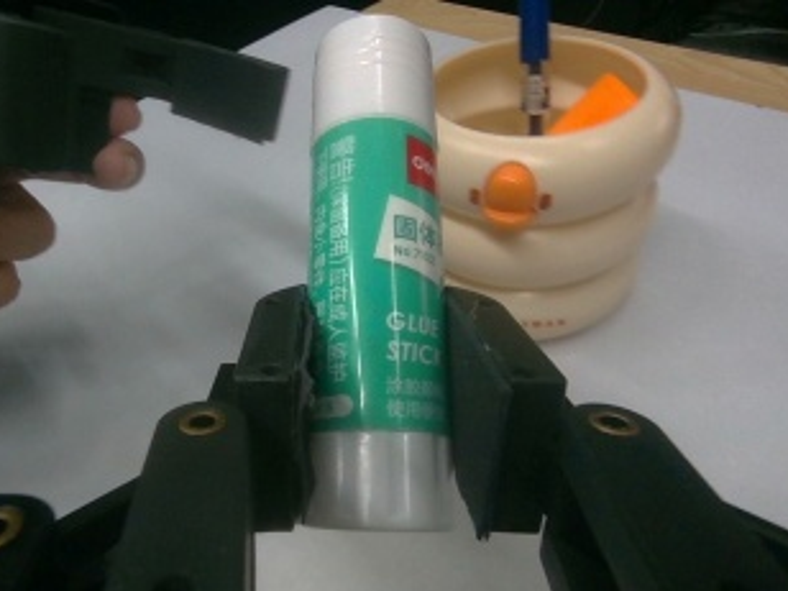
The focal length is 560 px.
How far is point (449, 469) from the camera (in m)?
0.079
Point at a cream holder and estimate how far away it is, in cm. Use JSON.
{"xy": [543, 257], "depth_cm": 20.2}
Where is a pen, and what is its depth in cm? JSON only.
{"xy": [533, 37], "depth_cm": 22.1}
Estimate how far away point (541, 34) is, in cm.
22.0
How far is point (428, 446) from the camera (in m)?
0.077
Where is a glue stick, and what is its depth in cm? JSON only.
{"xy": [377, 423], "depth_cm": 7.6}
